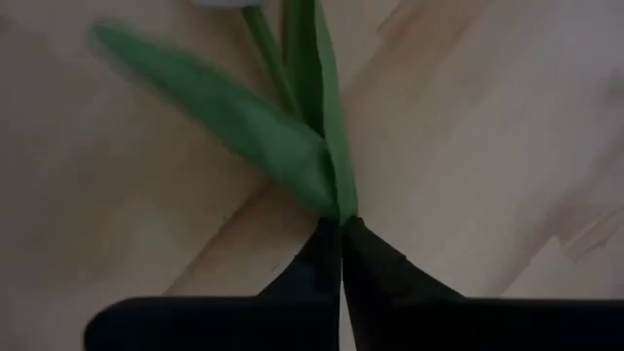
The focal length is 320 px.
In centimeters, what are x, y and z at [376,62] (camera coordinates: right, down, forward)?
(2.0, -3.7, 10.0)

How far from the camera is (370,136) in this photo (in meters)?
0.106

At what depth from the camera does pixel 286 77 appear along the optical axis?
0.091 metres

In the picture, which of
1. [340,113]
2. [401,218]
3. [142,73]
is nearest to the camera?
[142,73]

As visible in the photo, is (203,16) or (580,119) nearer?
(203,16)

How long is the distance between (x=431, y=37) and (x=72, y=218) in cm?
12.0

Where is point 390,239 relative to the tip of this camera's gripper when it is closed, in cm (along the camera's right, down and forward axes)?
(1.9, 0.5, 1.3)

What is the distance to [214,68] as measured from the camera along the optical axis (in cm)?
8.5

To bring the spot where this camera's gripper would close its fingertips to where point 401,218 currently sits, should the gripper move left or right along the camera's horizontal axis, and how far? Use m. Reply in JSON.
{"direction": "right", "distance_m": 0.023}

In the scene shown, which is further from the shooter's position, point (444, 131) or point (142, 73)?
point (444, 131)

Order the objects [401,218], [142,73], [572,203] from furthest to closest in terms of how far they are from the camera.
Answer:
[572,203] > [401,218] > [142,73]

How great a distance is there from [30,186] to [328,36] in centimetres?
8.8

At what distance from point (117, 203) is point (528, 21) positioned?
15.1 cm

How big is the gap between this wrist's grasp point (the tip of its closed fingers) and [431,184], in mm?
41

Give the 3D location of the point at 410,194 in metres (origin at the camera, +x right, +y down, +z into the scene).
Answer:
(0.037, 0.006, 0.119)

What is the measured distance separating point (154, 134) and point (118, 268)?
41 millimetres

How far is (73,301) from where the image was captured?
8.9 centimetres

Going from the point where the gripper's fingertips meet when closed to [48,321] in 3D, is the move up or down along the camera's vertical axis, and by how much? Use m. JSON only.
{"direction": "down", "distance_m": 0.021}

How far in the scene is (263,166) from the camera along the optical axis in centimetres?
9.4

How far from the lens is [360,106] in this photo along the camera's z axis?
102 millimetres

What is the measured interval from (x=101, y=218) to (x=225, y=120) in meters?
0.043

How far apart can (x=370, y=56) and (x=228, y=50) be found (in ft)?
0.142

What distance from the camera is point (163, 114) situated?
0.275 feet

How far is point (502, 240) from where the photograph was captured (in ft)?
0.476

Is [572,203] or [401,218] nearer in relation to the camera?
[401,218]

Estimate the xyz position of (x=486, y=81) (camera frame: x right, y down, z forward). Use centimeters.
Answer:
(6.4, -3.6, 11.6)

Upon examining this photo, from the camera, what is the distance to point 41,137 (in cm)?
7.6
